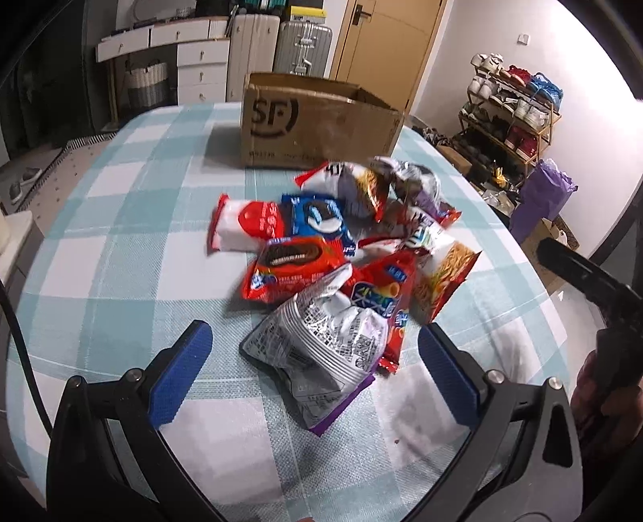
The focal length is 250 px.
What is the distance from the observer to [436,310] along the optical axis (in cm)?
21.4

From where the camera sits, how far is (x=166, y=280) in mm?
200

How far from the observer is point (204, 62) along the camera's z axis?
1.27 m

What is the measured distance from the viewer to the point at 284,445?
13.5cm

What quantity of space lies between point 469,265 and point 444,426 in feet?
0.51

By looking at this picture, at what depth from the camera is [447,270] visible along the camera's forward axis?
8.07 inches

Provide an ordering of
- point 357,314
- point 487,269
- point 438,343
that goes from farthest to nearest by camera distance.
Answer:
point 487,269 > point 357,314 > point 438,343

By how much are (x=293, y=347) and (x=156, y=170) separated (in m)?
0.33

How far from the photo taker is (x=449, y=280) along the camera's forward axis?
204 millimetres

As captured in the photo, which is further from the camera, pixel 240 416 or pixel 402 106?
pixel 402 106

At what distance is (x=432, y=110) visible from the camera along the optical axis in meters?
2.36

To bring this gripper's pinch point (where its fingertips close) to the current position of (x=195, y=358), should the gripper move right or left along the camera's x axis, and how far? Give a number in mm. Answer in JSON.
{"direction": "left", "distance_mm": 50}

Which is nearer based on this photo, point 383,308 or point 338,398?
point 338,398

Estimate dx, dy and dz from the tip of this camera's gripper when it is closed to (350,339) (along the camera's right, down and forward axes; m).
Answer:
(0.021, 0.018, 0.013)

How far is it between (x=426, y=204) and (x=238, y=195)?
0.736ft

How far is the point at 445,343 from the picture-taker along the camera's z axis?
0.281 feet

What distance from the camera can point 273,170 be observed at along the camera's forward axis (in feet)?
1.14

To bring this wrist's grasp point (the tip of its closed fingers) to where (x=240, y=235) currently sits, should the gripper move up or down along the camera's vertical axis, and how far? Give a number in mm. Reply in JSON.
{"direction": "up", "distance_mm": 51}

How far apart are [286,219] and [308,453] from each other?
0.723 feet

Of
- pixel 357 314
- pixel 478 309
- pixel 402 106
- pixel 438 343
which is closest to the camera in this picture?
pixel 438 343

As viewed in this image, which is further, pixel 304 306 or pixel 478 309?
pixel 478 309

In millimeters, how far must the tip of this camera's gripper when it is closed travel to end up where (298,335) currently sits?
19

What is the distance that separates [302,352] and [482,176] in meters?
2.02

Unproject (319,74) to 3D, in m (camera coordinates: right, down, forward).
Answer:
(0.030, -1.378, 1.554)

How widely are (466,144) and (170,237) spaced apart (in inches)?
86.68

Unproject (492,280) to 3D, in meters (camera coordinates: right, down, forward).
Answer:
(0.258, 0.041, 0.292)

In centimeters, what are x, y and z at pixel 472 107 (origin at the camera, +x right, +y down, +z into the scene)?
(133.2, -123.3, 150.6)
